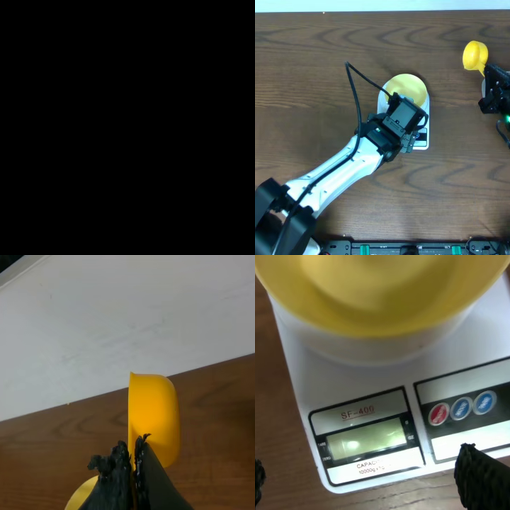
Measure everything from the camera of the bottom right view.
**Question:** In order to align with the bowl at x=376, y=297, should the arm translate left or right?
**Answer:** Right, as far as I can tell.

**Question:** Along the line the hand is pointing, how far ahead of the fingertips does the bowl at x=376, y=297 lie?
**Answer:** About 7.1cm.

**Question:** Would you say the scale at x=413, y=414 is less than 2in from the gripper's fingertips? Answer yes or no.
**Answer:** no

